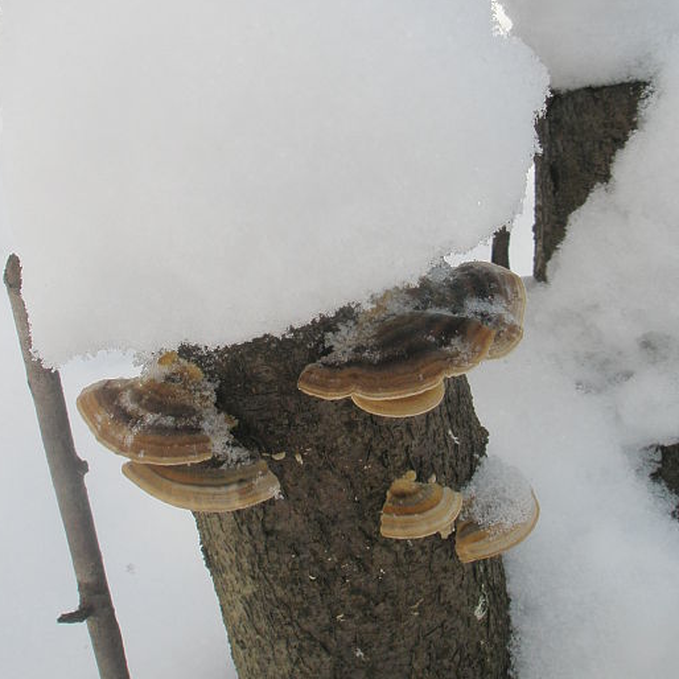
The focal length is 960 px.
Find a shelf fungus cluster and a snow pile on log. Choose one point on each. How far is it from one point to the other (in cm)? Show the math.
Shelf fungus cluster: at (422, 341), depth ≈ 38.5 cm
Snow pile on log: at (241, 89), depth ≈ 32.4 cm
Offset across the image ≈ 11.4 cm
Depth offset = 38.5 - 32.4 = 6.1 cm
Straight-line distance = √(offset across the image² + depth offset²) = √(11.4² + 6.1²) = 12.9 cm
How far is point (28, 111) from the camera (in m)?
0.341
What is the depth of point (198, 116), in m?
0.323
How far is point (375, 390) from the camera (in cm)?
37.4
